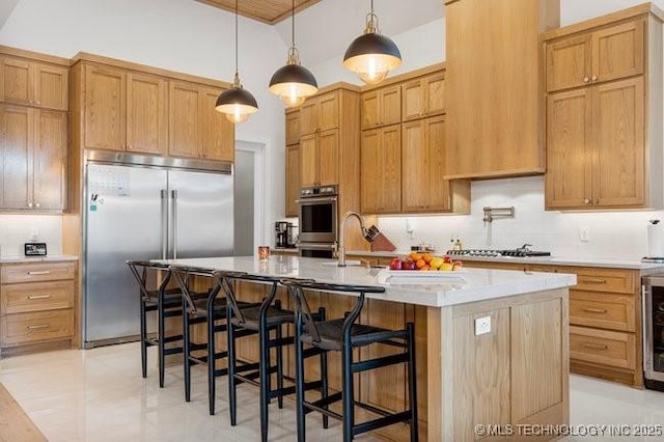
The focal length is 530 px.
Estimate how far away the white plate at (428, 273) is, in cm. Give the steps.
Edges: (386, 273), (462, 273)
Physical size ≈ 36.8 cm
Size in pixels = 462 - 386 = 76 px
Distance = focal length * physical size / size in pixels = 530 * 36.8 / 76 = 256.6 cm
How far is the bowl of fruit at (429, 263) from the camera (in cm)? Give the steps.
Edges: (389, 263), (461, 263)
Physical size ≈ 35.4 cm
Size in pixels = 461 - 389 = 72 px
Distance = focal length * physical size / size in pixels = 530 * 35.4 / 72 = 260.6 cm
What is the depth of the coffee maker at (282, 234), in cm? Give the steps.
Edges: (283, 220), (283, 248)
Physical size ≈ 37.6 cm
Size in pixels = 248 - 220 = 28 px
Distance = focal length * physical size / size in pixels = 530 * 37.6 / 28 = 711.7 cm
